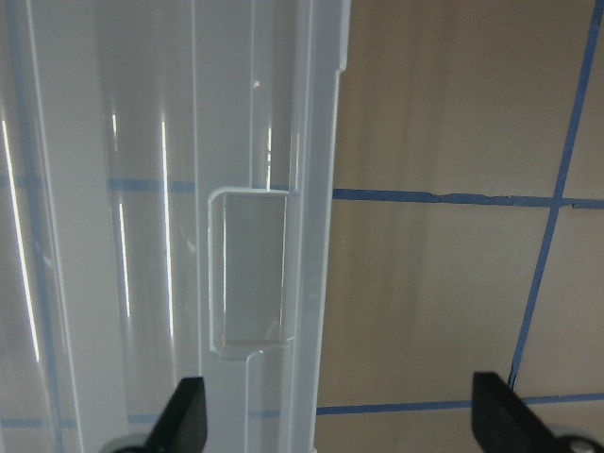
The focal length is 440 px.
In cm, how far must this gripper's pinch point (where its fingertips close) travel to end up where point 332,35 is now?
13.5

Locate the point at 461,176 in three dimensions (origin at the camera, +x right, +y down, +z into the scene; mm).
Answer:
(148, -47, 413)

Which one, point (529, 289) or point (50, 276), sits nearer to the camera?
point (50, 276)

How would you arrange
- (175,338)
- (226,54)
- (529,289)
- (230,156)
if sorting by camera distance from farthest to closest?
(529,289), (175,338), (230,156), (226,54)

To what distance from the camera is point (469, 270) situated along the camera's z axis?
44.6 cm

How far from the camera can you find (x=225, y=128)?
36.7 cm

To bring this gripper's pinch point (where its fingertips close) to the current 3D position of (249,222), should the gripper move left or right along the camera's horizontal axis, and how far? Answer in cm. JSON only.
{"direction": "left", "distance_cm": 6.1}

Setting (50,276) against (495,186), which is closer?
(50,276)

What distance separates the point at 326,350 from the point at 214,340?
0.372 feet

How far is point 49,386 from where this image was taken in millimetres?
414

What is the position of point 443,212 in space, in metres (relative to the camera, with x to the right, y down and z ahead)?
(0.133, -0.013, 0.422)

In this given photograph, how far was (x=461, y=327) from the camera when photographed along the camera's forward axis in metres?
0.467

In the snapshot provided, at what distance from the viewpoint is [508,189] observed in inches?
16.71

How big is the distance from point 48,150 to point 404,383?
0.410 meters

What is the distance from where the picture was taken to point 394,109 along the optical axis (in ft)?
1.259

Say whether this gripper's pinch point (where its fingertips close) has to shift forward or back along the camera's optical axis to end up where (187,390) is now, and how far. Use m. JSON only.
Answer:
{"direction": "back", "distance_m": 0.025}

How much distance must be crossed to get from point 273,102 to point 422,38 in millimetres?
136

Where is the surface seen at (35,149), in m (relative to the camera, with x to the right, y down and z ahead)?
(-0.214, -0.061, 0.349)

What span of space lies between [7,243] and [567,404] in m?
0.622

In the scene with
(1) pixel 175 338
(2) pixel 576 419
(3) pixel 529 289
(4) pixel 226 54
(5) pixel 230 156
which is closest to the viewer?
(4) pixel 226 54

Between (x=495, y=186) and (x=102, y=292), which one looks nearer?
(x=102, y=292)

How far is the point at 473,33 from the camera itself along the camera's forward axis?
374 millimetres

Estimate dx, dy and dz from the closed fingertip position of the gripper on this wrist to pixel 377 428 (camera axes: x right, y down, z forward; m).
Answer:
(0.071, 0.169, 0.332)

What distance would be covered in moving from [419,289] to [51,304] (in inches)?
13.61

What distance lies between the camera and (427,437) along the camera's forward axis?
0.507 metres

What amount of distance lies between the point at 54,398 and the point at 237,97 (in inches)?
13.11

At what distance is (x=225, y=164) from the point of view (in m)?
0.376
